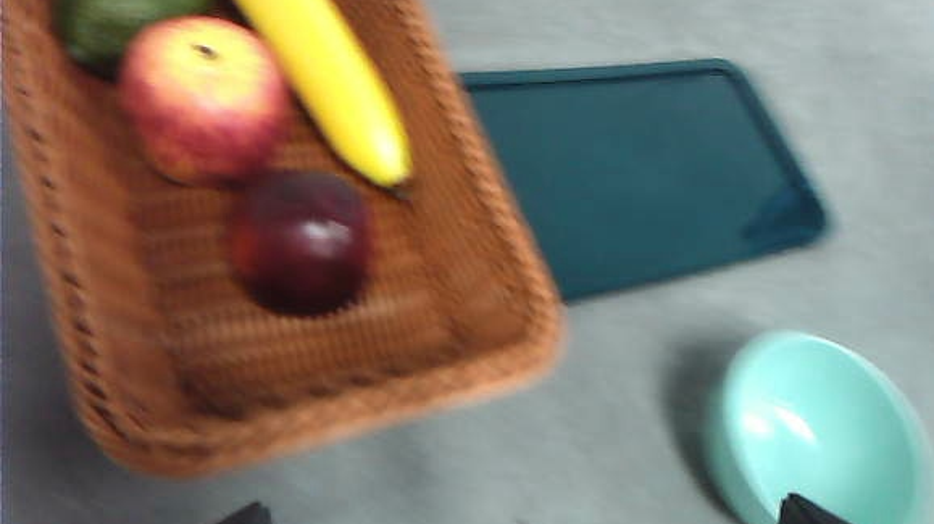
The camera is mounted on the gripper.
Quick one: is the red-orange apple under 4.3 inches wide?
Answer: yes
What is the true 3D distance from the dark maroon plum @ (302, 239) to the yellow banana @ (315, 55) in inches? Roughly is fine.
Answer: 4
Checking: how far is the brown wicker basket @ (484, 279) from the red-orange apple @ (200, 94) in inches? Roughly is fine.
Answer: 6
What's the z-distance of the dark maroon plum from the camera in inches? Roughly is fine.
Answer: 12
